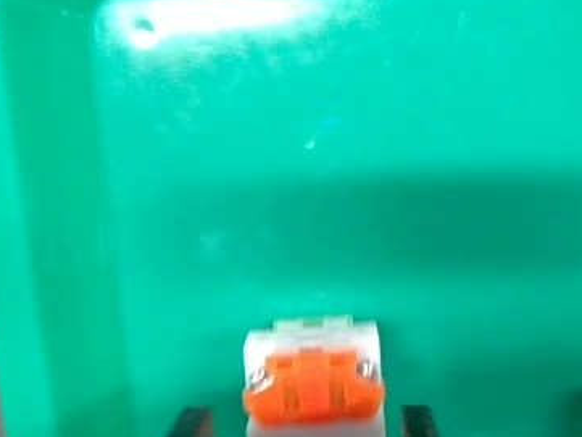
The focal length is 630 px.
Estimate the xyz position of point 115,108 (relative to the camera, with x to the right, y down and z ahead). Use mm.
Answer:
(-49, -31, 181)

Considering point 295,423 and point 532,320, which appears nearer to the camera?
point 295,423

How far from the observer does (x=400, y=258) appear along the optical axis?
0.599 ft

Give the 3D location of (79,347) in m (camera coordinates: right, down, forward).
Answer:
(-0.059, 0.036, 0.179)

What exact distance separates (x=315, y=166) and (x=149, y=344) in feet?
0.245

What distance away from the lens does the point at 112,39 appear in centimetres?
17.8

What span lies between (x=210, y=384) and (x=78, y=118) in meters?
0.088

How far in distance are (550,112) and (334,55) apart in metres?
0.063

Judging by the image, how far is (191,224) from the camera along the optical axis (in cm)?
18.6

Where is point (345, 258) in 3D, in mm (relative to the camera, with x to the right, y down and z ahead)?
(16, 12, 184)

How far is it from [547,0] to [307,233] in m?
0.093

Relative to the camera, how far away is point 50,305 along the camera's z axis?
6.68 inches

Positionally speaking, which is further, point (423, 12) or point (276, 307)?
point (276, 307)

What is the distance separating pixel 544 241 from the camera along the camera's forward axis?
0.583 feet

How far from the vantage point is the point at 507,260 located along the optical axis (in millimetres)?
180

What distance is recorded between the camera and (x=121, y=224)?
0.616 feet

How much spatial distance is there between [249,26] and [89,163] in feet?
0.192

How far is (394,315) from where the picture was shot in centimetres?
18.6

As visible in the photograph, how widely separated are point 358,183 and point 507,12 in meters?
0.062

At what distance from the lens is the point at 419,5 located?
169 millimetres
